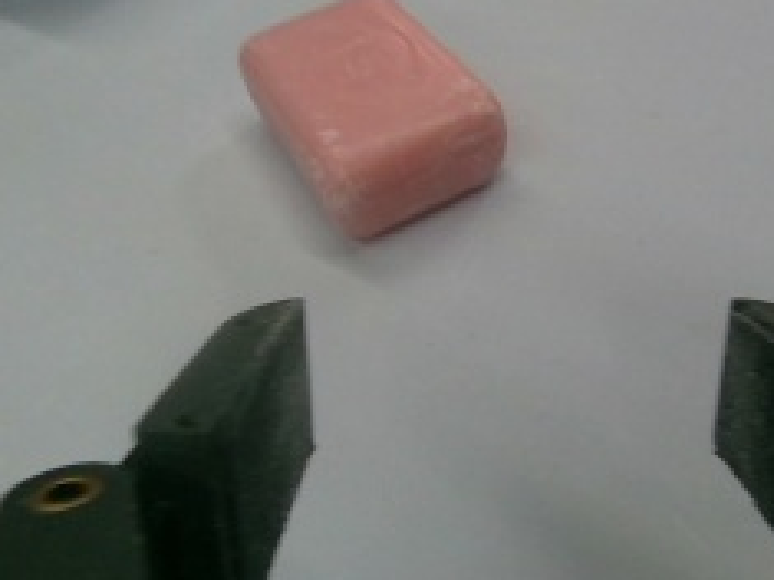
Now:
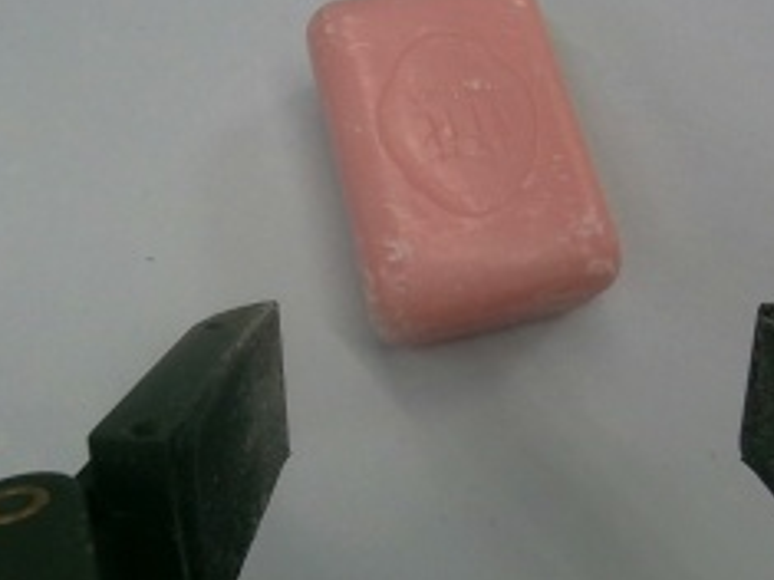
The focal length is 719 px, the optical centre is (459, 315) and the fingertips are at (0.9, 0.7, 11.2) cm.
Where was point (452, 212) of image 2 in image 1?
[365, 109]
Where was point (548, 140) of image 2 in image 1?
[422, 52]
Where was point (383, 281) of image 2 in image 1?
[325, 157]
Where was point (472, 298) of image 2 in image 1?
[394, 150]
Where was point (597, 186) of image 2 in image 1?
[465, 67]
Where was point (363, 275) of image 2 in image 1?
[313, 170]
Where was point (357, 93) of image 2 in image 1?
[281, 70]
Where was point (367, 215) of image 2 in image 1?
[303, 129]
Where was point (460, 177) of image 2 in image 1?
[366, 90]
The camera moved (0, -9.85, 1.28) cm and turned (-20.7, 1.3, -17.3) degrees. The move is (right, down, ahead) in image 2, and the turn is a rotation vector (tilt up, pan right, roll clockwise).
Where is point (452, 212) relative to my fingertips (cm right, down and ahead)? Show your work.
In image 1: (365, 109)
Lens distortion: small
Without the rotation = (365, 109) rotated by (20.7, -1.3, 17.3) degrees = (451, -245)
Parallax in y = -245 - 212 = -457 px
Pixels from centre = -245 - 315 = -560 px
Depth = (focal length * move down - pixels from centre * move ahead) / parallax = (719 * (-9.85) - (-560) * 1.28) / (-457) = (-7082.15 - (-716.8)) / (-457) = -6365.35 / (-457) = 13.9 cm
Right of the camera = (x - centre x) * depth / focal length = (452 - 459) * 13.9 / 719 = -0.1 cm
Down from the camera = (y - centre y) * depth / focal length = (212 - 315) * 13.9 / 719 = -2.0 cm
From the fingertips = (right, down, depth) - fingertips = (-0.1, -2.0, 13.9) - (0.9, 0.7, 11.2) = (-1.0, -2.7, 2.7) cm
If I closed now, would that point be between the fingertips? no
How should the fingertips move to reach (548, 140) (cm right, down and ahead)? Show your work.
In image 1: (422, 52)
Lens distortion: small
Without the rotation = (422, 52) rotated by (20.7, -1.3, 17.3) degrees = (540, -303)
Parallax in y = -303 - 140 = -443 px
Pixels from centre = -303 - 315 = -618 px
Depth = (focal length * move down - pixels from centre * move ahead) / parallax = (719 * (-9.85) - (-618) * 1.28) / (-443) = (-7082.15 - (-791.04)) / (-443) = -6291.11 / (-443) = 14.2 cm
Right of the camera = (x - centre x) * depth / focal length = (548 - 459) * 14.2 / 719 = 1.8 cm
Down from the camera = (y - centre y) * depth / focal length = (140 - 315) * 14.2 / 719 = -3.5 cm
From the fingertips = (right, down, depth) - fingertips = (1.8, -3.5, 14.2) - (0.9, 0.7, 11.2) = (0.9, -4.2, 3.0) cm
If I closed now, would that point be between the fingertips? no
